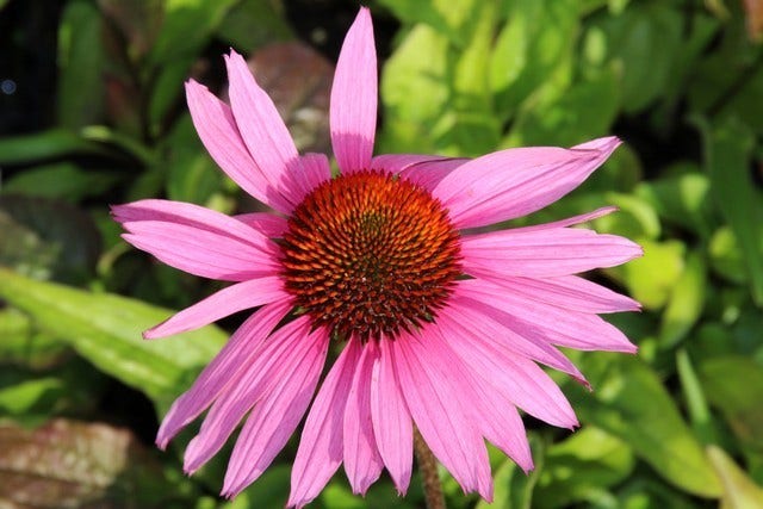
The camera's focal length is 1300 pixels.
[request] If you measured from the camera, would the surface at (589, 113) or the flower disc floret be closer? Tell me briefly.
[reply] Pretty sure it's the flower disc floret.
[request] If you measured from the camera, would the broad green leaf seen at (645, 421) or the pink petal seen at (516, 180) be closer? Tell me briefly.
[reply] Pretty sure it's the pink petal.
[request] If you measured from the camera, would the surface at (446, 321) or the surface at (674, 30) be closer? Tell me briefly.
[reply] Pretty sure it's the surface at (446, 321).
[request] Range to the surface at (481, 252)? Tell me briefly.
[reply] The camera is 24cm from the surface at (481, 252).
